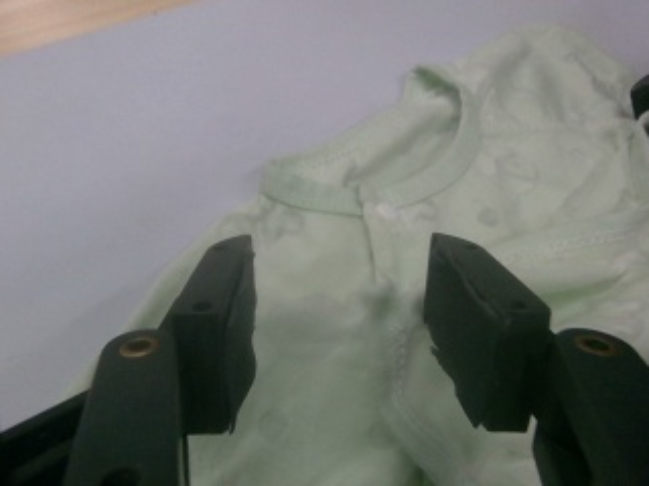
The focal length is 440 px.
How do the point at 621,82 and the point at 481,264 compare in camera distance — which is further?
the point at 621,82

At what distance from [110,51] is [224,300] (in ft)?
0.62

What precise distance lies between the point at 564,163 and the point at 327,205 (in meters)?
0.11

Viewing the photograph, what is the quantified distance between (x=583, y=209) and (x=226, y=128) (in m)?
0.15

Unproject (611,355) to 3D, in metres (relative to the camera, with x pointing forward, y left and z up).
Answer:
(0.067, -0.042, -0.017)

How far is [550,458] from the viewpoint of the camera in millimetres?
67

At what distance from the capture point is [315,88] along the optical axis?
0.695 ft

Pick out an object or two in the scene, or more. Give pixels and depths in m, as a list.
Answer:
- garment (477, 203): 0.174 m

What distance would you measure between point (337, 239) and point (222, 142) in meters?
0.07

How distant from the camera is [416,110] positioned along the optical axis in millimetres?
202

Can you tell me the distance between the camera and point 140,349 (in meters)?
0.07

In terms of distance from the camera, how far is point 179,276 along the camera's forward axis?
0.14 metres

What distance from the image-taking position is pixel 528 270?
0.15 metres

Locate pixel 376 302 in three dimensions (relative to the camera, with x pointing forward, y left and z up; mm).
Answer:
(132, -15, -18)

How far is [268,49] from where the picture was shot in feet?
0.74

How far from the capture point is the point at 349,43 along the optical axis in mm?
238

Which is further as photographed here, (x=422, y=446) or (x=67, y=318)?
(x=67, y=318)

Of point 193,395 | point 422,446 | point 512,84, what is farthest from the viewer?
point 512,84
